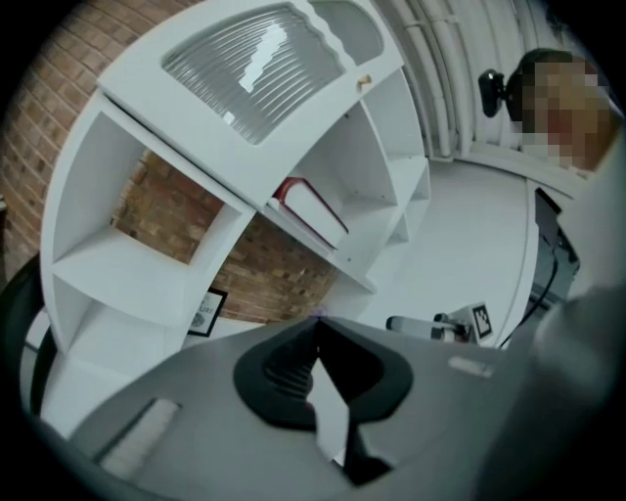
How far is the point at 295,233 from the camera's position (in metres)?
0.268

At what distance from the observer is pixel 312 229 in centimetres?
26.0

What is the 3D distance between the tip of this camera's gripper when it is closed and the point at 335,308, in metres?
0.749

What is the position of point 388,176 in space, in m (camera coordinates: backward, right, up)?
(-0.411, 0.231, 0.216)

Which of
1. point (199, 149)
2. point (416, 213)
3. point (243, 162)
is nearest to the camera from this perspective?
point (199, 149)

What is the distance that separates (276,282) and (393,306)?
724 millimetres

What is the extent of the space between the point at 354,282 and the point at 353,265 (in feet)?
1.059

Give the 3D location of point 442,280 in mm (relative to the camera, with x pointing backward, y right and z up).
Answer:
(-728, 784, -216)

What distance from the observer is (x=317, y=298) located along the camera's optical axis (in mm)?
944

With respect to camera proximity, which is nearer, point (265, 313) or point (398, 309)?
point (265, 313)

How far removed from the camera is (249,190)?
0.600 feet

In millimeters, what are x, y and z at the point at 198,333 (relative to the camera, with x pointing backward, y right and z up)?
(-409, -430, -323)

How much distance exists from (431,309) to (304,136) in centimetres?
102.5

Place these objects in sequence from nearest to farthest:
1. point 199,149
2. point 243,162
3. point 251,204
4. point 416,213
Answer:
point 199,149
point 243,162
point 251,204
point 416,213

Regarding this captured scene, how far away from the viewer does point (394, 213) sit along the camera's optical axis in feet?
1.660

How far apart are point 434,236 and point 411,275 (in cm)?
33.4

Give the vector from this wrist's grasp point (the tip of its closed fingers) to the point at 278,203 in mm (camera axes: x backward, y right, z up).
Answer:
(-101, -63, 116)

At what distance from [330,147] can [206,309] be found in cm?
71.5

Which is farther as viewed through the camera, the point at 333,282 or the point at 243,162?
the point at 333,282

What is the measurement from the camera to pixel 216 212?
0.424 metres

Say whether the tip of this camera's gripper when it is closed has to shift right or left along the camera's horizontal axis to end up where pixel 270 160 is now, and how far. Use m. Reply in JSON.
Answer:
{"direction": "left", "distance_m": 0.070}

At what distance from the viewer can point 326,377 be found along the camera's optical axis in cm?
62.1

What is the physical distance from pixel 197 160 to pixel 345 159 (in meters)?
0.457

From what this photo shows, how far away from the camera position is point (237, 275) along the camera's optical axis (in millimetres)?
550

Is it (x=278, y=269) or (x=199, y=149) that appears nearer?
(x=199, y=149)

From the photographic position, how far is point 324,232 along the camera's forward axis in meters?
0.277

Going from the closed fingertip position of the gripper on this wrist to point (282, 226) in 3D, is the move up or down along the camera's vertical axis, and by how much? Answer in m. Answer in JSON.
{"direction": "up", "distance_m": 0.086}
